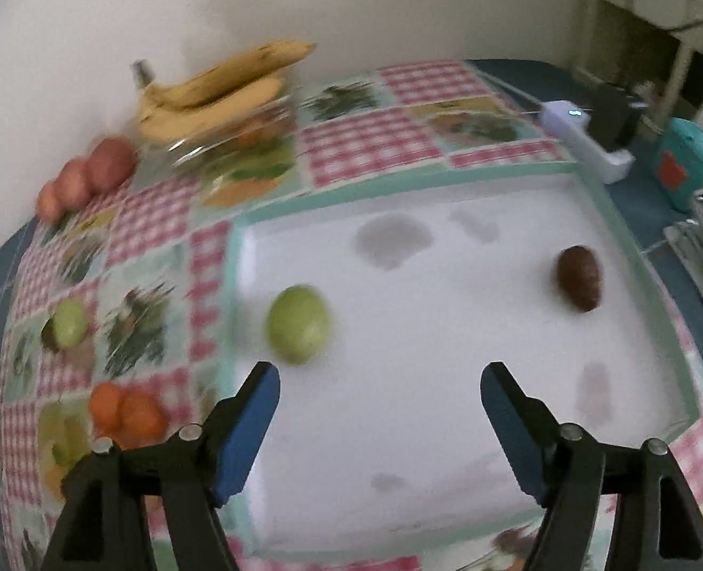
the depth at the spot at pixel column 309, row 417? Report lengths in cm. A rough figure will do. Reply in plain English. About 19 centimeters from the camera.
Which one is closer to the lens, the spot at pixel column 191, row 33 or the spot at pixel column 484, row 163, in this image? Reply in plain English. The spot at pixel column 484, row 163, by the look of it.
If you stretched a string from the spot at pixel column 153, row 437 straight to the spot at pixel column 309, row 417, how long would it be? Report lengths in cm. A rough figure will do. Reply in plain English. It's about 12 centimeters.
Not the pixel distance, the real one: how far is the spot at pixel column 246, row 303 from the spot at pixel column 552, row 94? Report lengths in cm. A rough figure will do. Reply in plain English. About 48 centimeters apart.
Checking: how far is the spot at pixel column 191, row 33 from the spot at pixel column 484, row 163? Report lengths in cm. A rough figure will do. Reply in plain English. 42 centimeters or so.
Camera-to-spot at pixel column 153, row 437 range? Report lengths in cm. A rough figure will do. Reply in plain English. About 18 centimeters from the camera.
